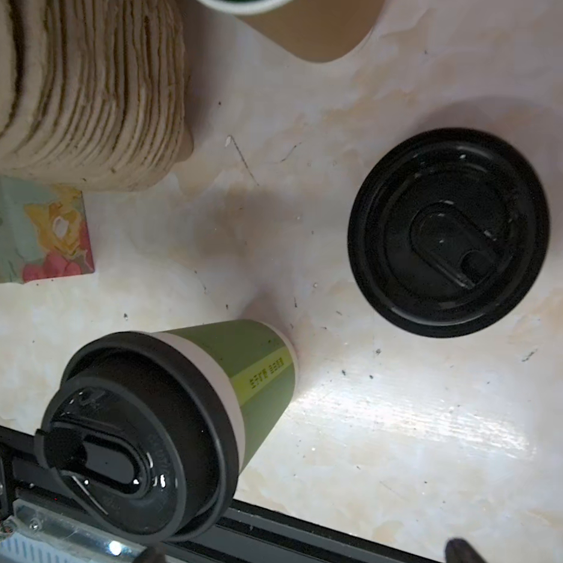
For the black lid located at (x=448, y=218), the width is 3.6 inches.
The range from the camera to the black lid located at (x=448, y=218) is 8.1 inches.
In this image, the depth of the cup located at (x=316, y=22) is roughly 6.9 inches.
